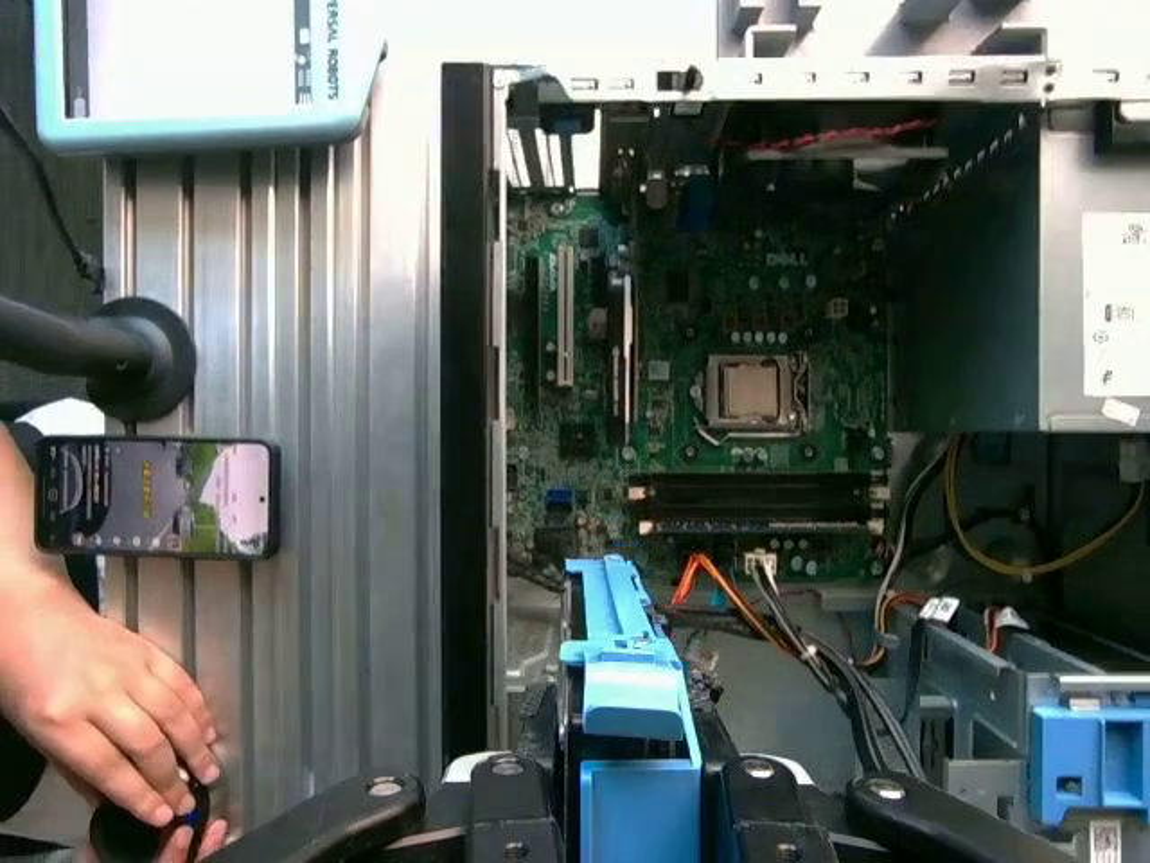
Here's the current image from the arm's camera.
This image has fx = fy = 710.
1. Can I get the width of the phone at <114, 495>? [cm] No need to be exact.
8 cm
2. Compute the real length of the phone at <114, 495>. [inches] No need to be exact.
Around 6 in, longest side.
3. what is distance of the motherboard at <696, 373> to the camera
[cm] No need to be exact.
About 45 cm.
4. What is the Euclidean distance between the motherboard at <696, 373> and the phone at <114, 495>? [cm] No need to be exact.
About 39 cm apart.
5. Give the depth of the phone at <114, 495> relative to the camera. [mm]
I'd estimate 462 mm.
